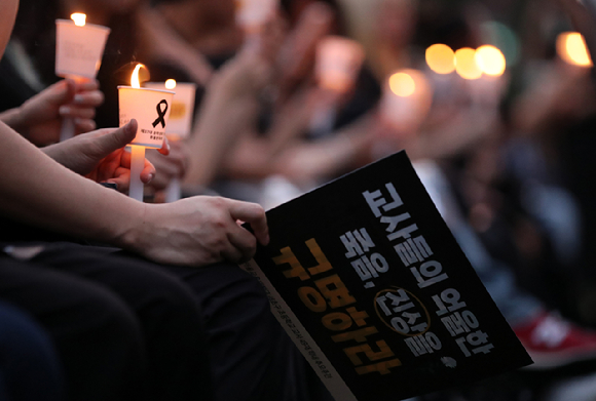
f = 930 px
- The lit candle seen at (147, 122) length? Answer in mm. Tell me briefly.
- 170 millimetres, roughly.
- How much distance separates the camera from the lit candle seen at (147, 122)? Answer in mm. Tell me briefly.
- Close to 1164 millimetres.
